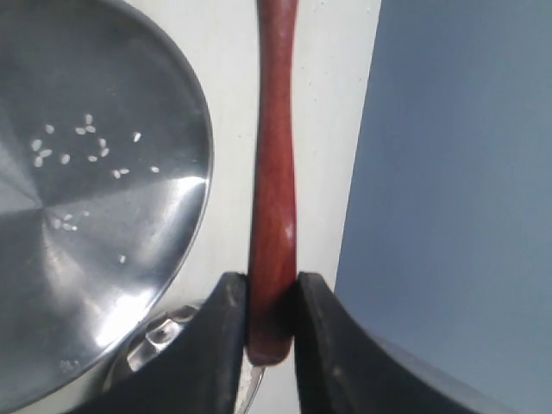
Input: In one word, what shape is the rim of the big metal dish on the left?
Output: Round
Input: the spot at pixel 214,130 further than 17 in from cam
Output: No.
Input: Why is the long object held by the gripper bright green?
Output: It isn't green; it's reddish-brown.
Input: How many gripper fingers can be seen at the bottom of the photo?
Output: Two
